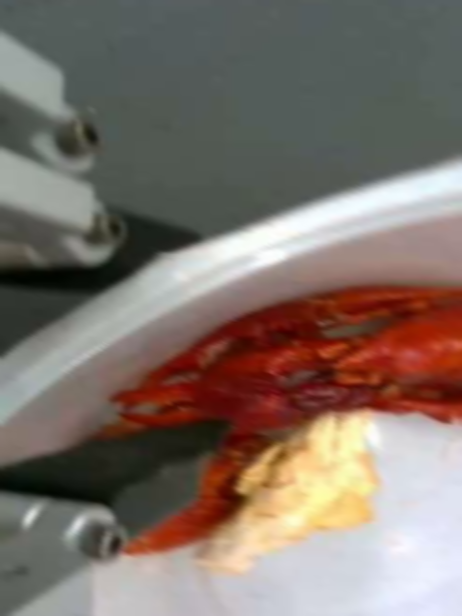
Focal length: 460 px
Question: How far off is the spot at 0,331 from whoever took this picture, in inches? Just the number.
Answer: 6.5

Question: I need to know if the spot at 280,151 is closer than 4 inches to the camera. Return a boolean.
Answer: False

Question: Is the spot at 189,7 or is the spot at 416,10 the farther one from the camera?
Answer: spot at 416,10

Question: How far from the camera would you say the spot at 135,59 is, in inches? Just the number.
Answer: 6.1

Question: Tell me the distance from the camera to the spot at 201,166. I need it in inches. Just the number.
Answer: 7.0

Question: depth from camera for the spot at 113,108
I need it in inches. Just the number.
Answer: 6.2

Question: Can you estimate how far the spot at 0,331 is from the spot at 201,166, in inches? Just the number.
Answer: 3.3

